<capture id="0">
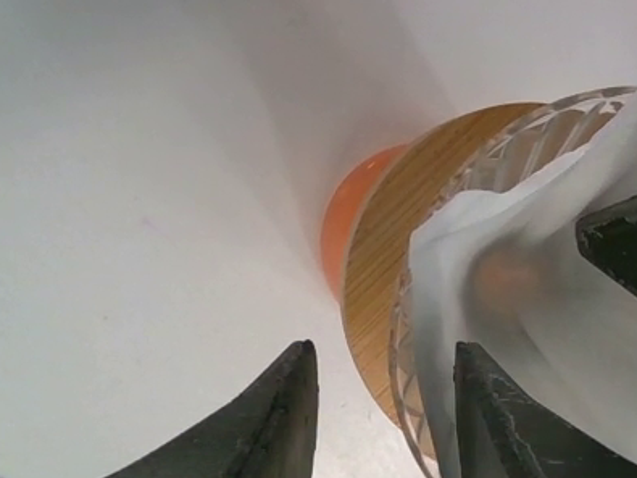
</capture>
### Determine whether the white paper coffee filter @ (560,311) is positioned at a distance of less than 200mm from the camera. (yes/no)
Yes.

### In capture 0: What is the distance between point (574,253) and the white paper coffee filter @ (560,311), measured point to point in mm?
Approximately 15mm.

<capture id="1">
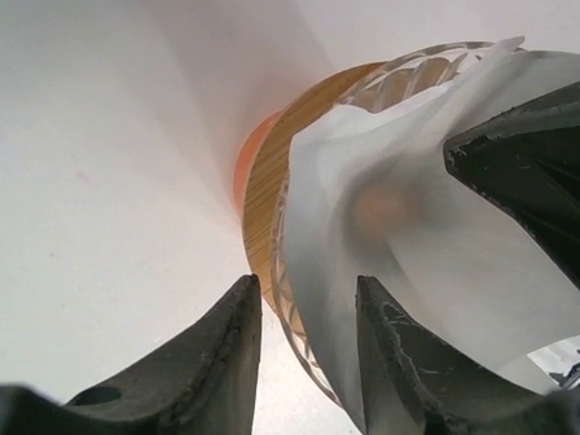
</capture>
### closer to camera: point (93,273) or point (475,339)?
Point (475,339).

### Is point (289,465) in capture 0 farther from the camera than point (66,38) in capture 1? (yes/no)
No.

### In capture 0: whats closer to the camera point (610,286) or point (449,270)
Point (449,270).

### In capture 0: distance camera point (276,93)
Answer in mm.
Approximately 307mm.

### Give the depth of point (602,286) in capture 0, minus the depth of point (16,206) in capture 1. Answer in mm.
-128mm.

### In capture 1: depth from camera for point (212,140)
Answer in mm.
Approximately 305mm.

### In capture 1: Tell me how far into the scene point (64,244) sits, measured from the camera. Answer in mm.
Approximately 300mm.

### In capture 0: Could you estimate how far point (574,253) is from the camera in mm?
Approximately 162mm.

